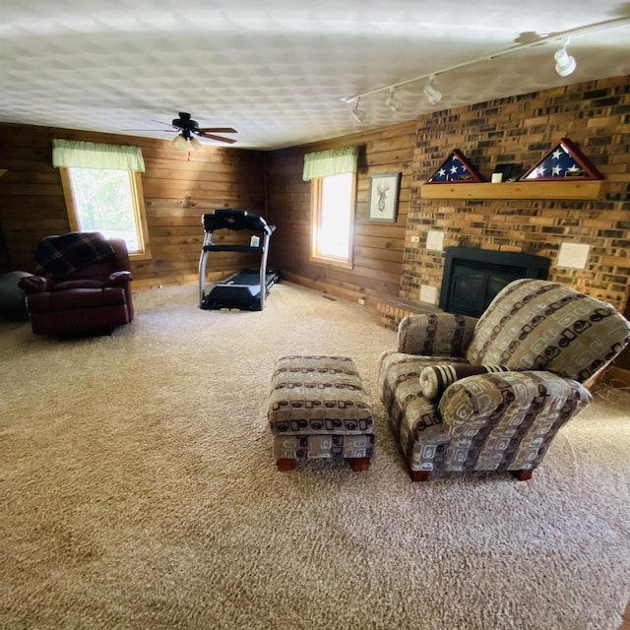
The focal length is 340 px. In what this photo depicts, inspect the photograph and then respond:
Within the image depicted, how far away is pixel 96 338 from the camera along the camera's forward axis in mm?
3457

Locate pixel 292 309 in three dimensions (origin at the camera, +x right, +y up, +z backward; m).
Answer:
(-0.29, 0.07, -4.58)

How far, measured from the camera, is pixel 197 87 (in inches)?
113

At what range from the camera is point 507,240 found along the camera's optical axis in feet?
10.3

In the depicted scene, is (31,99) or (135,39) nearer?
(135,39)

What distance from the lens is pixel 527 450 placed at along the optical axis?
1705mm

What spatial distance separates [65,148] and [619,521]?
6.19m

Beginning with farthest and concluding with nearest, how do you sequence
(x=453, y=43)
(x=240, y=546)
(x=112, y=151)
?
(x=112, y=151) → (x=453, y=43) → (x=240, y=546)

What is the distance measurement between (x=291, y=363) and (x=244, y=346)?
1.39 meters

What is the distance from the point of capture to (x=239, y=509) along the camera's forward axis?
5.22ft

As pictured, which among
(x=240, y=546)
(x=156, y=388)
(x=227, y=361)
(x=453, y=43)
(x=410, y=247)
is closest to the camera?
(x=240, y=546)

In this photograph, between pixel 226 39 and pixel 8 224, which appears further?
pixel 8 224

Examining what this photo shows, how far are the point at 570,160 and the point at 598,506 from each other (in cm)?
237

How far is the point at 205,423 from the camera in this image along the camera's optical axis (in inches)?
86.3

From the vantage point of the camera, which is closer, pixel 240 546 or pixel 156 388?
pixel 240 546

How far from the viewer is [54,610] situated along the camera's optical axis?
3.88 ft

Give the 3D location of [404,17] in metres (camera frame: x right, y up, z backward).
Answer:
(0.45, 1.49, -1.73)

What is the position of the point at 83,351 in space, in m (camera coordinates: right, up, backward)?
(-2.12, -0.34, -3.15)

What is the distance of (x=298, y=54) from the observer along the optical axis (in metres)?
2.20

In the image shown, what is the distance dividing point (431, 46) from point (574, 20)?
70cm

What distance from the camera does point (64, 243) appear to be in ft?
12.4

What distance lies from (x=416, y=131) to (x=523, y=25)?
1.99 metres

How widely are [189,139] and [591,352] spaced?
393 cm
